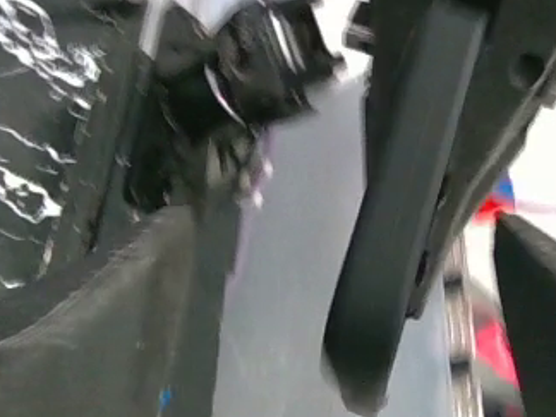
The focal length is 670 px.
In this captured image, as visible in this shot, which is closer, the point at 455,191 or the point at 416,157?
the point at 416,157

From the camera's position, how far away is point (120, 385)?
10.6 centimetres

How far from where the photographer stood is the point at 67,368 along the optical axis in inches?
3.41

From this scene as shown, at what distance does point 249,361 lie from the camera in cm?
54.1

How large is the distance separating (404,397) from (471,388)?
154 millimetres

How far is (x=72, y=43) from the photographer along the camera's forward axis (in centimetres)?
48.9

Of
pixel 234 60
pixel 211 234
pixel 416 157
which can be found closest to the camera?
pixel 416 157

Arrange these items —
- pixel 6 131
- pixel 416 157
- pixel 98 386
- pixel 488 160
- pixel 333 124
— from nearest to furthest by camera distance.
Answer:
1. pixel 98 386
2. pixel 416 157
3. pixel 488 160
4. pixel 6 131
5. pixel 333 124

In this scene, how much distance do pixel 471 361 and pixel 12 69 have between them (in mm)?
622

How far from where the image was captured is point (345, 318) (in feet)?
0.39

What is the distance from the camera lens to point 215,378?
19.96 inches

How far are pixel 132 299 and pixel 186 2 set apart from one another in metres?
0.54

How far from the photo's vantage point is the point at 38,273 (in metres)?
0.42

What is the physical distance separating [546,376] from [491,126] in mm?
86

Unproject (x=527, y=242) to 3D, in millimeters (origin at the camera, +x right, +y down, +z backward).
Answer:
(45, 6, -117)

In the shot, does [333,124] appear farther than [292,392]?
Yes

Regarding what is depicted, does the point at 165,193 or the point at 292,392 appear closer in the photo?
the point at 165,193

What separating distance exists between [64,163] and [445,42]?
37.5 centimetres

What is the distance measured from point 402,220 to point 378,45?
76 millimetres

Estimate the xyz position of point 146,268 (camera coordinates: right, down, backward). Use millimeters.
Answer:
(-21, 10, -116)

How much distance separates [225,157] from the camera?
584 millimetres

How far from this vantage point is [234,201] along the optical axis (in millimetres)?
581

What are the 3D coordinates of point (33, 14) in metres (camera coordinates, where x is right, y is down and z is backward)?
(-0.167, -0.134, -0.469)
